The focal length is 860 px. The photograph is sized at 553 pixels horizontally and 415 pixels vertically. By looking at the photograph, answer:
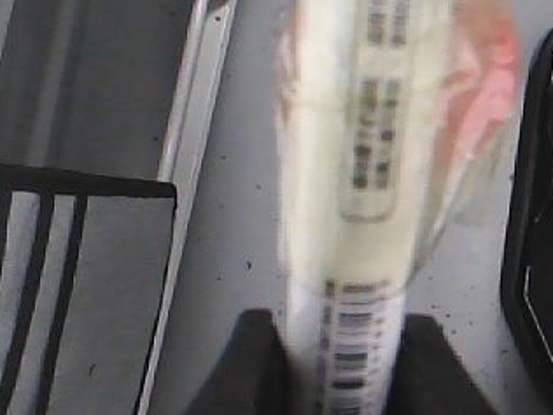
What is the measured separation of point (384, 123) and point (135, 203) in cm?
46.8

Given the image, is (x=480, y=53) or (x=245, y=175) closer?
(x=480, y=53)

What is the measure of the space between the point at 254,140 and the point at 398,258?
0.970 metres

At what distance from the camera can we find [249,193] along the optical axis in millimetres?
1067

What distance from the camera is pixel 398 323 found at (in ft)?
0.348

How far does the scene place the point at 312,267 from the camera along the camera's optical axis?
3.98 inches

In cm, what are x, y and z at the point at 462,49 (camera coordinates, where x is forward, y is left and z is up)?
(9.4, -2.1, 1.7)

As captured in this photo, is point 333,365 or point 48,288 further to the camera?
point 48,288

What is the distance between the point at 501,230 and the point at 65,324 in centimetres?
65.6

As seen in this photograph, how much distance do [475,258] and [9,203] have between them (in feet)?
2.356

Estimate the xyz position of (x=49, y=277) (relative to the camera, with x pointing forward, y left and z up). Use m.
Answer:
(0.449, 0.113, -0.034)

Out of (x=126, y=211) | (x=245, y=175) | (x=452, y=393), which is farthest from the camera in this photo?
(x=245, y=175)

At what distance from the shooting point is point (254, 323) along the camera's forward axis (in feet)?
0.364

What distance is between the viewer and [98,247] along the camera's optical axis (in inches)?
19.79

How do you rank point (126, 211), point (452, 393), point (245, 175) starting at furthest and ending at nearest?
point (245, 175)
point (126, 211)
point (452, 393)

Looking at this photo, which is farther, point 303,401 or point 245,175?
point 245,175

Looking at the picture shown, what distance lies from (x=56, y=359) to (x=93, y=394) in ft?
0.233

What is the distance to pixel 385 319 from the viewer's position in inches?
4.10

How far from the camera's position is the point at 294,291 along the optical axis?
0.344ft

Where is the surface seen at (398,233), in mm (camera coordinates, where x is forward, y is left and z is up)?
(98, -14, -3)

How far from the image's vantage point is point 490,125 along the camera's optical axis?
107mm

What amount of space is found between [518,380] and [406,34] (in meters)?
0.990

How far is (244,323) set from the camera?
11.1 centimetres
